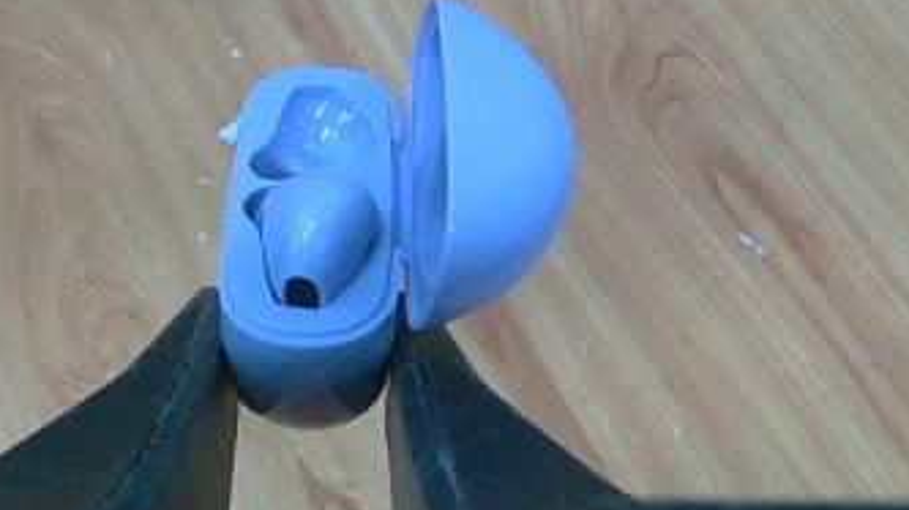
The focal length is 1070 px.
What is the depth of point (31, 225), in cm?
30.2
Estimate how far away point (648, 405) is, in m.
0.29
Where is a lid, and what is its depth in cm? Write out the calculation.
Pixel: (487, 118)
Endpoints: (407, 161), (570, 167)
Size in the image = sqrt((570 - 407)**2 + (167 - 161)**2) = 163 px
Real size ~ 1.9 cm
Distance from the camera = focal length * real size / size in the image = 1070 * 1.9 / 163 = 12.5 cm
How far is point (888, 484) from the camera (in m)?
0.29
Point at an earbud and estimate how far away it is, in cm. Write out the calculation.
Pixel: (318, 222)
Endpoints: (264, 250), (379, 227)
Size in the image = sqrt((379 - 264)**2 + (250 - 227)**2) = 117 px
Real size ~ 1.3 cm
Distance from the camera = focal length * real size / size in the image = 1070 * 1.3 / 117 = 11.9 cm
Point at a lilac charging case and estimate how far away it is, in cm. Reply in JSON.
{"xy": [468, 175], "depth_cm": 11.0}
